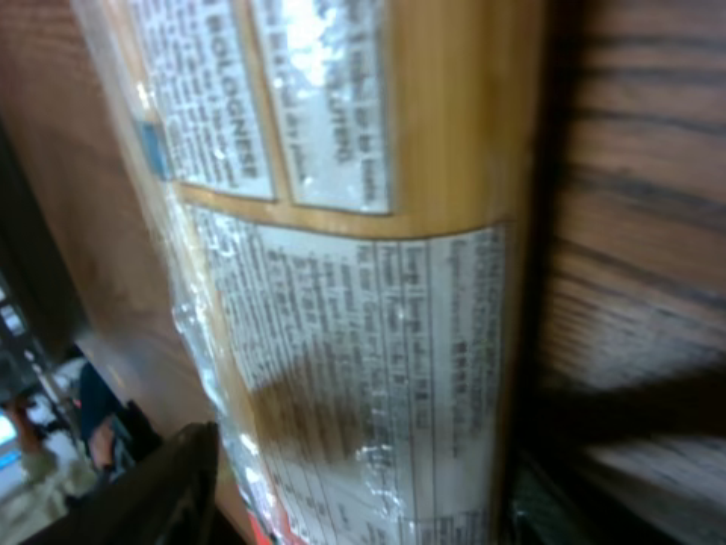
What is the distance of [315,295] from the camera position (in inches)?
2.54

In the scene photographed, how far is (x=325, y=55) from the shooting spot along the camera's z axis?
48 millimetres

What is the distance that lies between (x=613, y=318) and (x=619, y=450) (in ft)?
0.081

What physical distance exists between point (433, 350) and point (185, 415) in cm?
28.2

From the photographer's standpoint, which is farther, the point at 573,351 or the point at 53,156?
the point at 53,156

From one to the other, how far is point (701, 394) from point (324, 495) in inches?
2.43

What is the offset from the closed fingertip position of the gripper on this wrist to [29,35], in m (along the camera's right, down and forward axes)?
(-0.146, -0.139, 0.117)

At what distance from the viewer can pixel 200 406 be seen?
0.877ft

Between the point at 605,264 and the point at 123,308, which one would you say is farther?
the point at 123,308

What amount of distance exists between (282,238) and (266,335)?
0.73 inches

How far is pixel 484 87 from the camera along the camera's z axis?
5.0cm

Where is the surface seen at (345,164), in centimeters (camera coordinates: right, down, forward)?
(-0.2, -1.2, 5.3)

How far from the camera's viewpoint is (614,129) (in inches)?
2.38

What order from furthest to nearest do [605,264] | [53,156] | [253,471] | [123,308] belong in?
[123,308], [53,156], [253,471], [605,264]

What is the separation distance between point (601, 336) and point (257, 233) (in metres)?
0.052

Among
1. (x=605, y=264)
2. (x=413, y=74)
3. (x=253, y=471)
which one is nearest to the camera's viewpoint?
(x=413, y=74)

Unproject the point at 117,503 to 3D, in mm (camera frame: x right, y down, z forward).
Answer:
(-32, 30, 63)

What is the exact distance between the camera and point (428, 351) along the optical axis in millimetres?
64

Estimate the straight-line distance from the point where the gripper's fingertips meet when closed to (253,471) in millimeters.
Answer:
22

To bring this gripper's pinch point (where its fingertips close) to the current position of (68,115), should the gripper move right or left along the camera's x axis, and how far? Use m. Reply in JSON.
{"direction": "left", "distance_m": 0.133}

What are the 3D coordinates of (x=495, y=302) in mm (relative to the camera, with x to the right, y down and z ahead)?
(17, 4, 63)

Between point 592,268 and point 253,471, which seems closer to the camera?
point 592,268

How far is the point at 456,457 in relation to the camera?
0.242 ft

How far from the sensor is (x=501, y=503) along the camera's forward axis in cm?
8.8

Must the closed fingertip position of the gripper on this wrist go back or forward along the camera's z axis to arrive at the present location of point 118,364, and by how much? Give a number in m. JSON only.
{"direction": "forward", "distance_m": 0.310}

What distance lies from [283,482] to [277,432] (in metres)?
0.014

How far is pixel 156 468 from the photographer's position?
7.2cm
